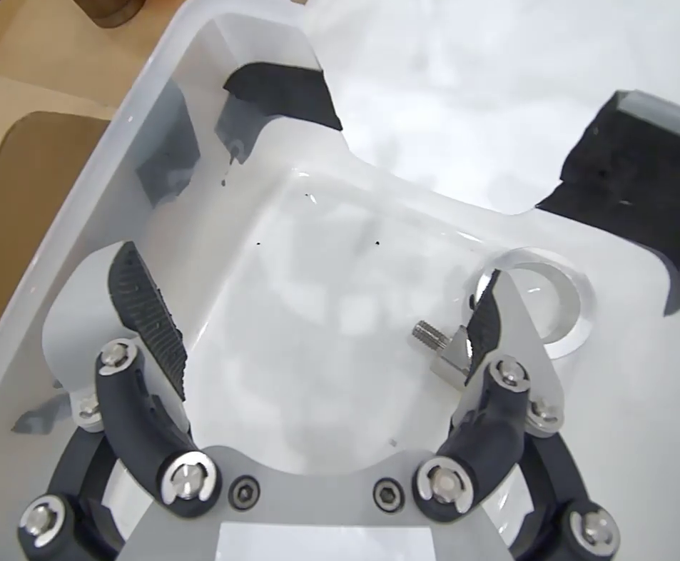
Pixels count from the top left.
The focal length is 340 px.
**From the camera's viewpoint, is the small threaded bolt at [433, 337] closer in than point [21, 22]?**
Yes

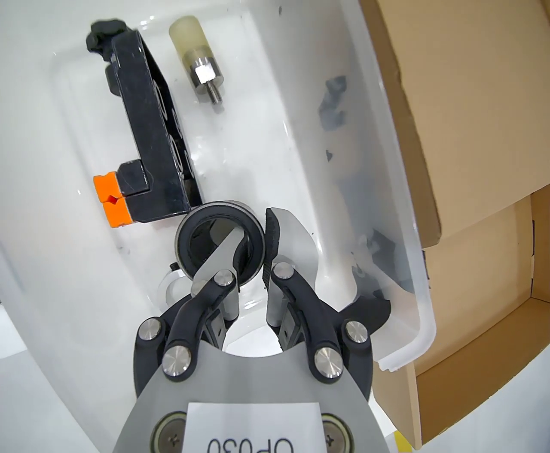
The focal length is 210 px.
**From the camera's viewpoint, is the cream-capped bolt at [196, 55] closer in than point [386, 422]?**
Yes

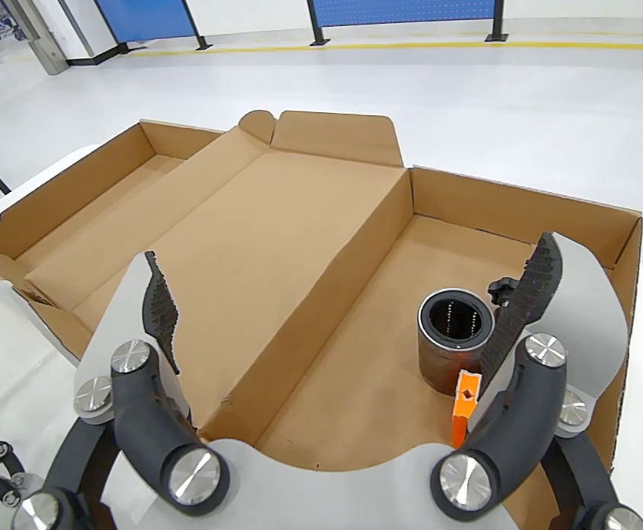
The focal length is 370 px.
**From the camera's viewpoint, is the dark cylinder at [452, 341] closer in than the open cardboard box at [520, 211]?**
Yes

